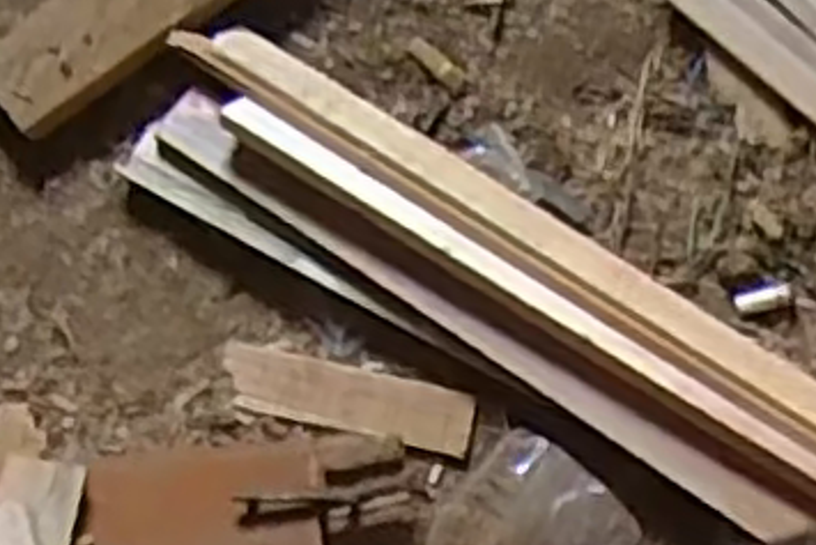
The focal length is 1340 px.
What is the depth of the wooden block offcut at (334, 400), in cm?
66.1
